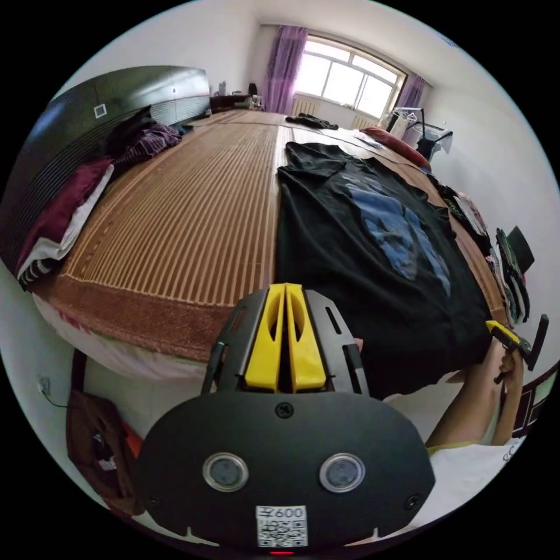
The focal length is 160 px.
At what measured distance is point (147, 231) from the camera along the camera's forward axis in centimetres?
50.9

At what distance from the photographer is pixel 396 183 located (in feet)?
4.074

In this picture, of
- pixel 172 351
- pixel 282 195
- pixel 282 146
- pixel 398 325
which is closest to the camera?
pixel 172 351

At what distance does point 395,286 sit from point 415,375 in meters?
0.385

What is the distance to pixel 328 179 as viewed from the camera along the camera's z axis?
0.916m

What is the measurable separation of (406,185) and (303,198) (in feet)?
4.833

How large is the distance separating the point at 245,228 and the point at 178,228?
0.269 meters

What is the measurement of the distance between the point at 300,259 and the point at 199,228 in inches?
15.75

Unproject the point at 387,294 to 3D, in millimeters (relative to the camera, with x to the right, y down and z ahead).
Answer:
(402, 35, 563)

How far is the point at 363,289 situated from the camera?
56.2cm

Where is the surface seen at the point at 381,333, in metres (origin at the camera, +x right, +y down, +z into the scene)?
(0.345, 0.167, 0.505)

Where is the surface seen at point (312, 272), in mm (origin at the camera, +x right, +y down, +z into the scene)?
(103, -49, 578)

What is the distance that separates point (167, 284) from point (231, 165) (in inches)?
32.91

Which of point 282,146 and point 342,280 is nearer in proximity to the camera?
point 342,280

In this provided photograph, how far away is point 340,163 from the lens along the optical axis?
106.7 centimetres

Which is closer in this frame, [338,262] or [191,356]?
[191,356]

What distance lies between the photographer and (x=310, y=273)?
1.886 ft

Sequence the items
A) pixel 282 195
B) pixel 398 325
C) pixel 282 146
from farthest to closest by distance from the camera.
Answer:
pixel 282 146, pixel 282 195, pixel 398 325

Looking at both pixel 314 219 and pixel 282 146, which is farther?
pixel 282 146

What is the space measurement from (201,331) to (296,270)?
14.30 inches

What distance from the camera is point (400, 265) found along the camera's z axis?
64.4 centimetres

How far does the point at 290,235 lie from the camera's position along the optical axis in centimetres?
64.1

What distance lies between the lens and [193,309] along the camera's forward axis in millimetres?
414
